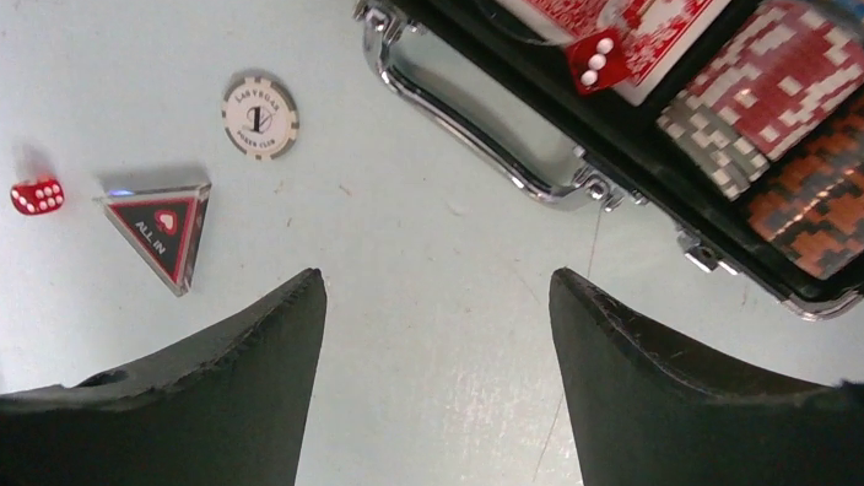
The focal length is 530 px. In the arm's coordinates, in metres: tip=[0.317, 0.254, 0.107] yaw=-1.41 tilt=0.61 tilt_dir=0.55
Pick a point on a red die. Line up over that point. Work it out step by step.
Red die: at (37, 195)
Where the gripper would land: (493, 188)
Offset right in the image ≈ -0.249 m
Offset up in the image ≈ -0.013 m
Image right, in the arm's axes = (cos(yaw), sin(yaw)) = (cos(-1.41), sin(-1.41)) = (0.160, -0.987)
Image up, in the arm's axes = (-sin(yaw), cos(yaw)) = (0.987, 0.160)
Move = offset right × image right + offset up × image up = -0.249 × (0.160, -0.987) + (-0.013) × (0.987, 0.160) = (-0.053, 0.244) m
Goal = tip + move = (0.317, 0.254) + (-0.053, 0.244) = (0.264, 0.498) m
Distance to move = √((-0.053)² + 0.244²) = 0.250 m
Lined up before the move (within 0.02 m)? 0.250 ≥ 0.02, so no
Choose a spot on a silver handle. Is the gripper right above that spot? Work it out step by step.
Silver handle: at (590, 187)
Where the gripper would land: (493, 188)
Offset right in the image ≈ 0.042 m
Offset up in the image ≈ 0.011 m
Image right, in the arm's axes = (cos(yaw), sin(yaw)) = (cos(-1.41), sin(-1.41)) = (0.160, -0.987)
Image up, in the arm's axes = (-sin(yaw), cos(yaw)) = (0.987, 0.160)
Move = offset right × image right + offset up × image up = 0.042 × (0.160, -0.987) + 0.011 × (0.987, 0.160) = (0.018, -0.040) m
Goal = tip + move = (0.317, 0.254) + (0.018, -0.040) = (0.335, 0.214) m
Distance to move = √(0.018² + (-0.040)²) = 0.044 m
Lined up (within 0.02 m)? 0.044 ≥ 0.02, so no
